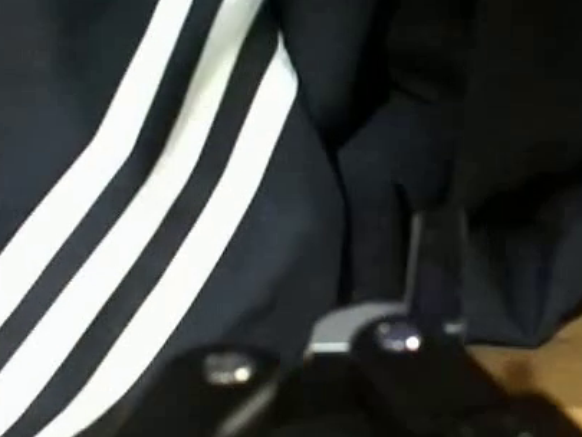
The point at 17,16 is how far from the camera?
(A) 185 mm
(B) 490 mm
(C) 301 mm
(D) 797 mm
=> C
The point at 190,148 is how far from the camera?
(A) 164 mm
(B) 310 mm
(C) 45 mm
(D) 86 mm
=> B
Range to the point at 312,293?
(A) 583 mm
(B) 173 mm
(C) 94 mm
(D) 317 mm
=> D
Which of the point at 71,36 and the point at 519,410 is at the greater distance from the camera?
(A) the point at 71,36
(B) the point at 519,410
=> A
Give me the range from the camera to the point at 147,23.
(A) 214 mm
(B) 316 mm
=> B
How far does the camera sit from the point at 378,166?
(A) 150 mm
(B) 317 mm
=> B
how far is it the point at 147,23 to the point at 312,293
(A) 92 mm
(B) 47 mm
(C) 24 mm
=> A
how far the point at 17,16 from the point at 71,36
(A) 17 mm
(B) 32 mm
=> A
